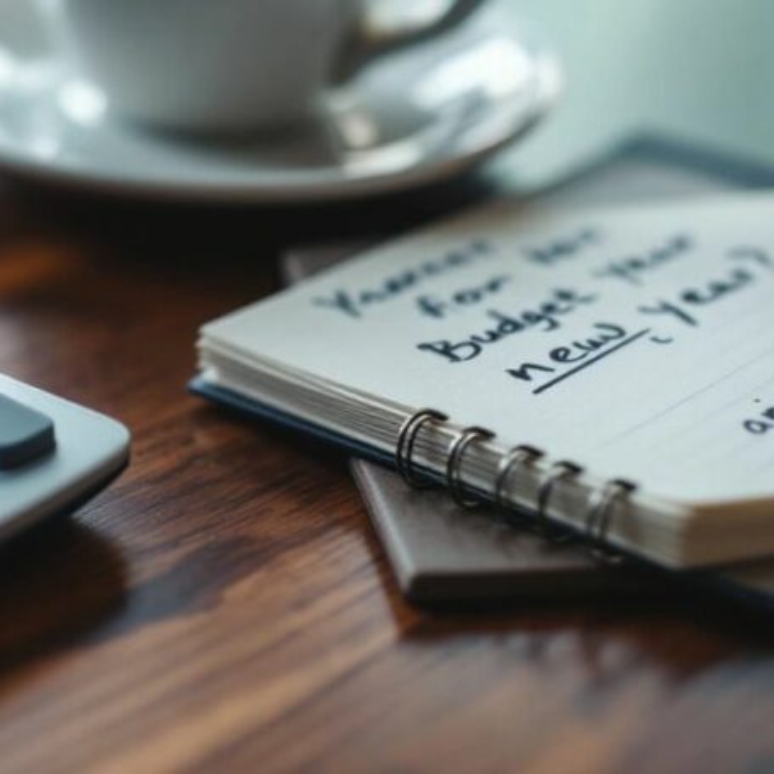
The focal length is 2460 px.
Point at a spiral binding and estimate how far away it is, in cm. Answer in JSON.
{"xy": [504, 481], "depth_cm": 32.2}
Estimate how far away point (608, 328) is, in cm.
36.4
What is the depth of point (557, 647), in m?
0.309
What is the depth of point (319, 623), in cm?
31.4
